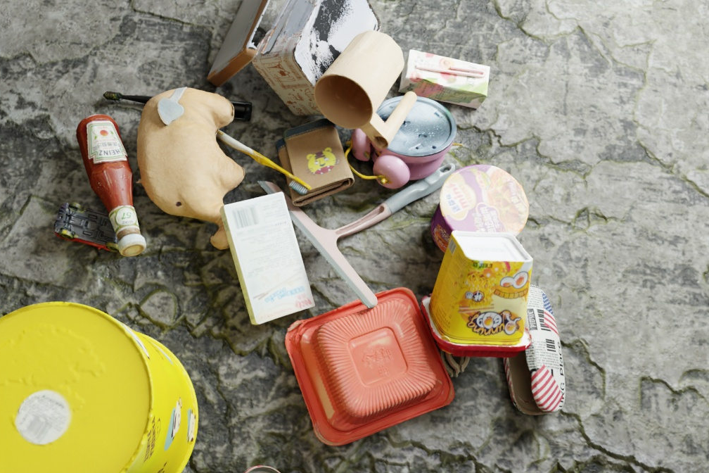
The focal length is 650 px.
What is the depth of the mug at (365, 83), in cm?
84.2
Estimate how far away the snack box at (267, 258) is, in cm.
83.1
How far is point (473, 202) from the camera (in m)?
0.798
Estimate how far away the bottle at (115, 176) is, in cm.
84.8
